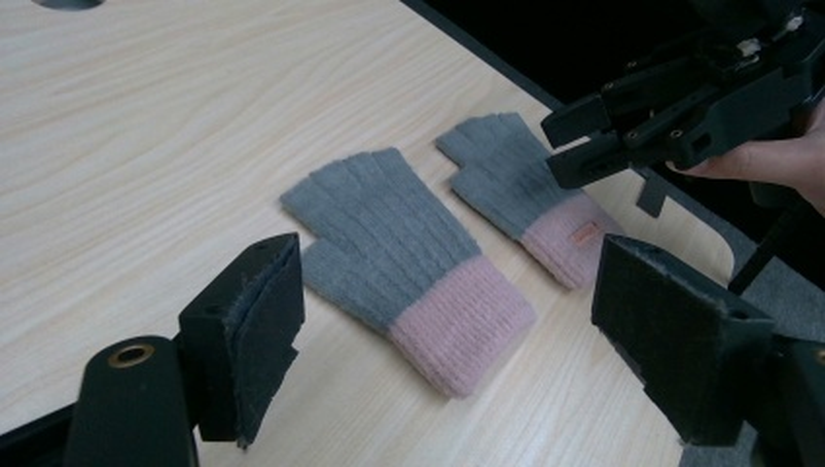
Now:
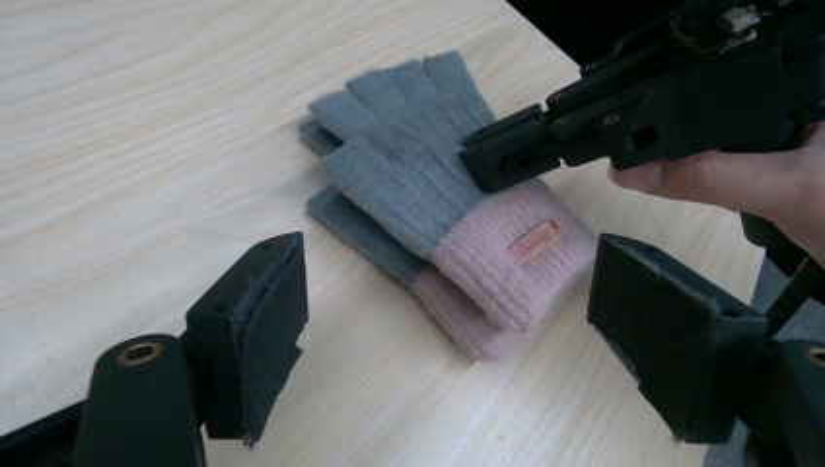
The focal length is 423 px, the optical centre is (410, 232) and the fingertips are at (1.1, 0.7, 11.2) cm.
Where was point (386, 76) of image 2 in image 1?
[344, 166]
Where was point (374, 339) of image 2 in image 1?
[356, 386]
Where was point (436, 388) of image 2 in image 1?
[415, 426]
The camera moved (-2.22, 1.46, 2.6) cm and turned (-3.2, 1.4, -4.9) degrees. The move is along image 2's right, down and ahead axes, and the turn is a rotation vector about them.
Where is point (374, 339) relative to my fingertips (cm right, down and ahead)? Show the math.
Same point in image 1: (356, 386)
Lens distortion: small
Corrected for the turn = (356, 386) rotated by (3.2, -1.4, 4.9) degrees = (335, 355)
Disparity in x = 335 − 374 = -39 px
Pixels from centre = 335 − 410 = -75 px
Depth = (focal length × move right − pixels from centre × move ahead) / disparity = (423 × (-2.22) − (-75) × 2.6) / (-39) = (-939.06 − (-195)) / (-39) = -744.06 / (-39) = 19.1 cm
Right of the camera = (x − centre x) × depth / focal length = (374 − 410) × 19.1 / 423 = -1.6 cm
Down from the camera = (y − centre y) × depth / focal length = (339 − 232) × 19.1 / 423 = 4.8 cm
From the fingertips = (right, down, depth) − fingertips = (-1.6, 4.8, 19.1) − (1.1, 0.7, 11.2) = (-2.7, 4.1, 7.9) cm
Between the fingers? no
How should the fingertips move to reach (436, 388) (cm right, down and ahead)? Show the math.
Same point in image 1: (415, 426)
Lens distortion: small
Corrected for the turn = (415, 426) rotated by (3.2, -1.4, 4.9) degrees = (389, 397)
Disparity in x = 389 − 436 = -47 px
Pixels from centre = 389 − 410 = -21 px
Depth = (focal length × move right − pixels from centre × move ahead) / disparity = (423 × (-2.22) − (-21) × 2.6) / (-47) = (-939.06 − (-54.6)) / (-47) = -884.46 / (-47) = 18.8 cm
Right of the camera = (x − centre x) × depth / focal length = (436 − 410) × 18.8 / 423 = 1.2 cm
Down from the camera = (y − centre y) × depth / focal length = (388 − 232) × 18.8 / 423 = 6.9 cm
From the fingertips = (right, down, depth) − fingertips = (1.2, 6.9, 18.8) − (1.1, 0.7, 11.2) = (0.1, 6.2, 7.6) cm
Between the fingers? no
